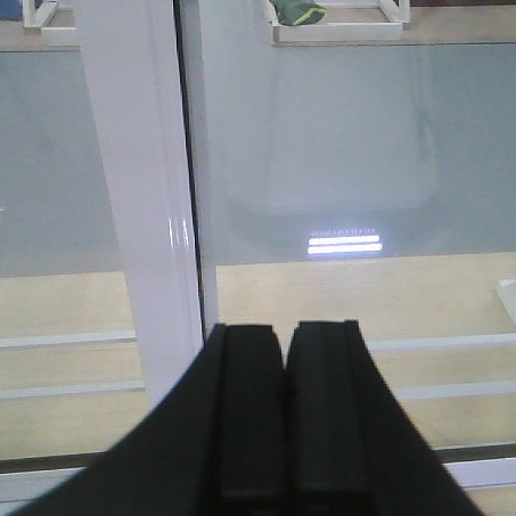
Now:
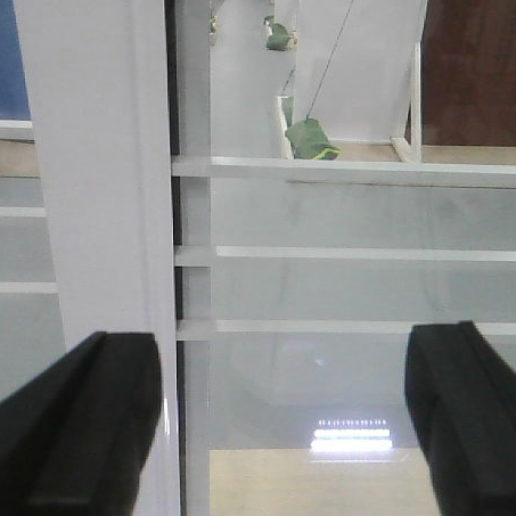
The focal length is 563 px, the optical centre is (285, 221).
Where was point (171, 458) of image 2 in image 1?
[176, 118]
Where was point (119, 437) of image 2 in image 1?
on the gripper
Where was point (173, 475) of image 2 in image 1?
[179, 139]
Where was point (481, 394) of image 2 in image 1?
on the gripper
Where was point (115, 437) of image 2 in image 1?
on the gripper
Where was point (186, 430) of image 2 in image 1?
[187, 85]
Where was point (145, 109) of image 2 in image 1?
out of view
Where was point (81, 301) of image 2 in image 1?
out of view
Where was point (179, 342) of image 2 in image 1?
out of view
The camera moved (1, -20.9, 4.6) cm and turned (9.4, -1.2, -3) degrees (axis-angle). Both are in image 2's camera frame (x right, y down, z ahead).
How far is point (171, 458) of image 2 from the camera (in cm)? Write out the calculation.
In image 1: (176, 118)
Lens distortion: small
With the camera's turn undone = (176, 118) rotated by (-9.4, 1.2, 3) degrees = (193, 207)
Parallax in y = 207 - 458 = -251 px
Pixels from centre = 207 - 221 = -14 px
Depth = (focal length * move down - pixels from centre * move ahead) / parallax = (563 * (-20.9) - (-14) * 4.6) / (-251) = (-11766.7 - (-64.4)) / (-251) = -11702.3 / (-251) = 46.6 cm
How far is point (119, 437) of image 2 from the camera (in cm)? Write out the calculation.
In image 1: it moves with the camera, so can't triangulate
Estimated depth ~ 8.6 cm
